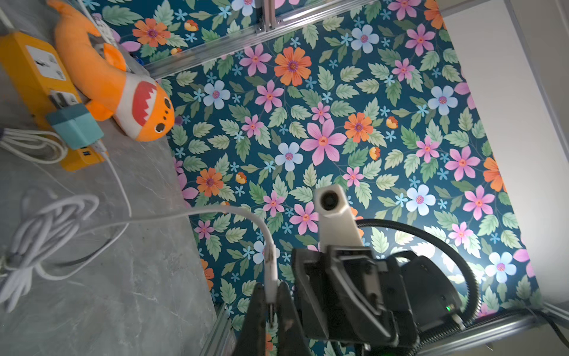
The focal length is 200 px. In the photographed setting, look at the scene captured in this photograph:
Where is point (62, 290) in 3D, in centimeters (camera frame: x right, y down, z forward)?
(-24.6, 12.1, 22.9)

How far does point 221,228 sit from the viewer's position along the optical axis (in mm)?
641

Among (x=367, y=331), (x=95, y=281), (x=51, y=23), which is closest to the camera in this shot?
(x=367, y=331)

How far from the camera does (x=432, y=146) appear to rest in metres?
0.632

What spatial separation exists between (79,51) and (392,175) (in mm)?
766

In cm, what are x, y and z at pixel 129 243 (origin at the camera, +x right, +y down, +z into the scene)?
(-25.1, 10.4, 34.5)

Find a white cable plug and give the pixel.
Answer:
(270, 264)

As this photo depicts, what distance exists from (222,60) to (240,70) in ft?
0.211

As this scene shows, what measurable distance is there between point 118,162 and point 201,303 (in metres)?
0.375

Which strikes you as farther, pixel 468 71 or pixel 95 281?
pixel 468 71

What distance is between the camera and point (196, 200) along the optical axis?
0.641 metres

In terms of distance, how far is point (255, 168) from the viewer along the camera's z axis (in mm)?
642

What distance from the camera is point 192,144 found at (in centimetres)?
64.4

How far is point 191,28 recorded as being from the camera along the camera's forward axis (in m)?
0.526

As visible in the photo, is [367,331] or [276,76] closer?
[367,331]

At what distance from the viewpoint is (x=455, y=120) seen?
63.4cm

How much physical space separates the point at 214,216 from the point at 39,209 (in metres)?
0.429

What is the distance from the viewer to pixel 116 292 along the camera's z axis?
29.4cm
